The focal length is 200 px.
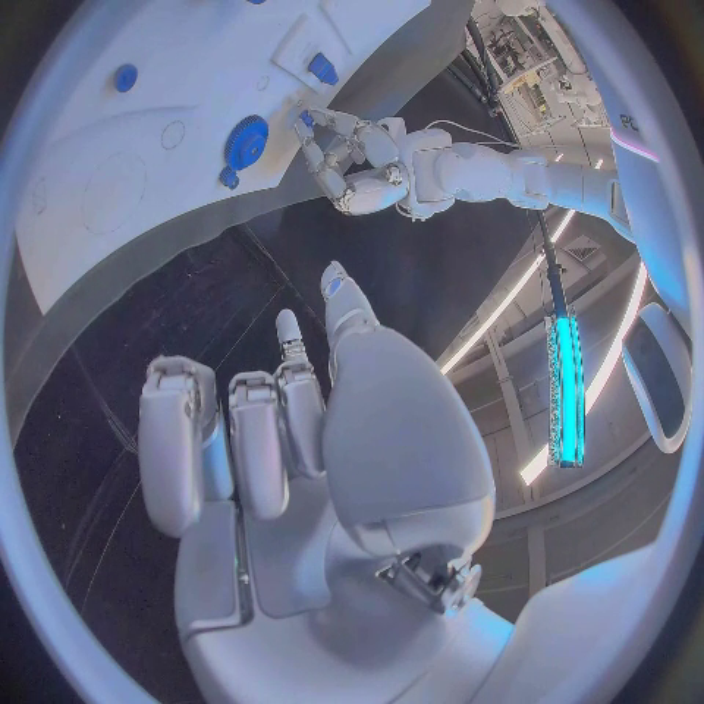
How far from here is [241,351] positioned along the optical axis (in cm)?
72.4

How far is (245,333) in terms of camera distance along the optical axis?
0.756 meters

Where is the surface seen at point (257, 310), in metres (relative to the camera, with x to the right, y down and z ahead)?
(-0.392, -0.145, 0.825)

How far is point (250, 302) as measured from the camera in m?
0.802

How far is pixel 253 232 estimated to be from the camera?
84.4cm

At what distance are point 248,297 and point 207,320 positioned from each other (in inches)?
8.29

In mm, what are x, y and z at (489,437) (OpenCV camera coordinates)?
(1865, 906, 2074)

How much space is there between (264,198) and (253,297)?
1.804 ft

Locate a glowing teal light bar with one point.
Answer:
(563, 385)

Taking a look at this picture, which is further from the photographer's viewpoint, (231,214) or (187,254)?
(187,254)

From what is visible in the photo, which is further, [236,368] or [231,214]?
[236,368]

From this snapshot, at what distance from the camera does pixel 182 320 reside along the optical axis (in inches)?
22.16

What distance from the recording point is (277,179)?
0.318 metres

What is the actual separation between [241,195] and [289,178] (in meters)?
0.143

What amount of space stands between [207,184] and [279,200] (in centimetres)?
25.2

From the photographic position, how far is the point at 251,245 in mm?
847

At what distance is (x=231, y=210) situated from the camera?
263mm
